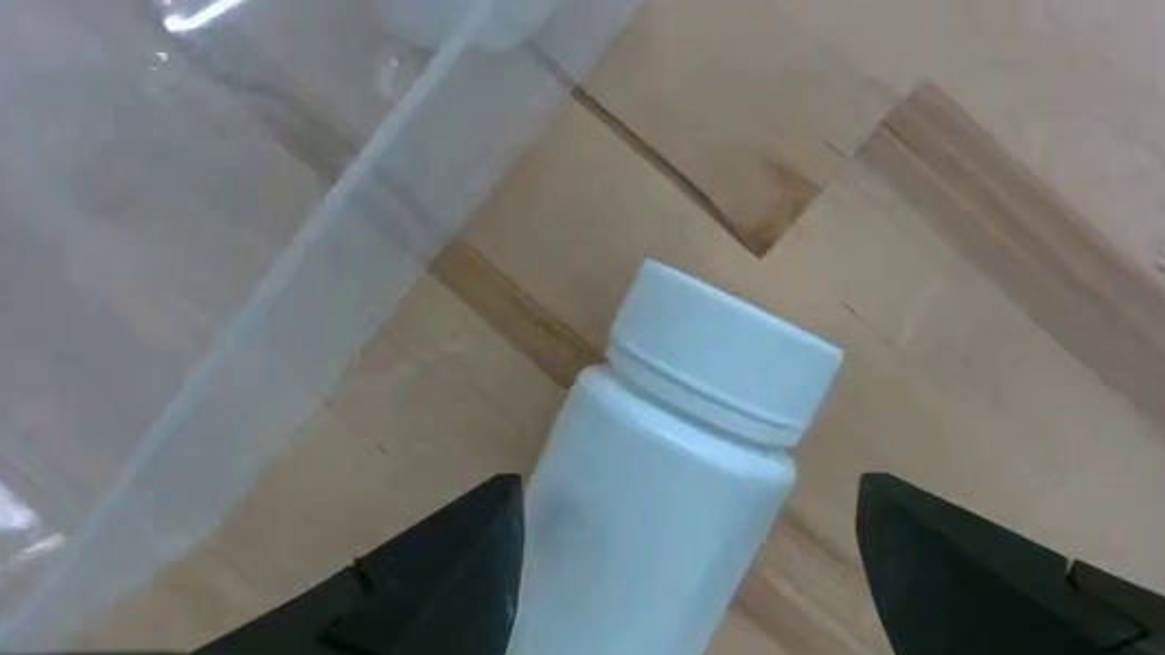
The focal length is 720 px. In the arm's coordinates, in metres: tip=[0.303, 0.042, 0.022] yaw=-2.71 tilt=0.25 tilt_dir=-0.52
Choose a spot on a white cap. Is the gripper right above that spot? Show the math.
White cap: at (728, 362)
Where the gripper would land: (708, 511)
Offset right in the picture ≈ 0.002 m
Offset up in the picture ≈ 0.023 m
Picture right, in the arm's axes = (cos(yaw), sin(yaw)) = (cos(-2.71), sin(-2.71)) = (-0.908, -0.418)
Picture up, in the arm's axes = (-sin(yaw), cos(yaw)) = (0.418, -0.908)
Move = offset right × picture right + offset up × picture up = 0.002 × (-0.908, -0.418) + 0.023 × (0.418, -0.908) = (0.008, -0.022) m
New position = tip + move = (0.303, 0.042) + (0.008, -0.022) = (0.311, 0.020) m
Distance to move = √(0.008² + (-0.022)²) = 0.023 m
Lined up (within 0.02 m)? 0.023 ≥ 0.02, so no
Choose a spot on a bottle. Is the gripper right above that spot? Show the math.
Bottle: at (660, 483)
Where the gripper would land: (708, 511)
Offset right in the picture ≈ -0.007 m
Offset up in the picture ≈ 0.006 m
Picture right, in the arm's axes = (cos(yaw), sin(yaw)) = (cos(-2.71), sin(-2.71)) = (-0.908, -0.418)
Picture up, in the arm's axes = (-sin(yaw), cos(yaw)) = (0.418, -0.908)
Move = offset right × picture right + offset up × picture up = -0.007 × (-0.908, -0.418) + 0.006 × (0.418, -0.908) = (0.009, -0.003) m
New position = tip + move = (0.303, 0.042) + (0.009, -0.003) = (0.312, 0.039) m
Distance to move = √(0.009² + (-0.003)²) = 0.009 m
Lined up (within 0.02 m)? 0.009 < 0.02, so yes
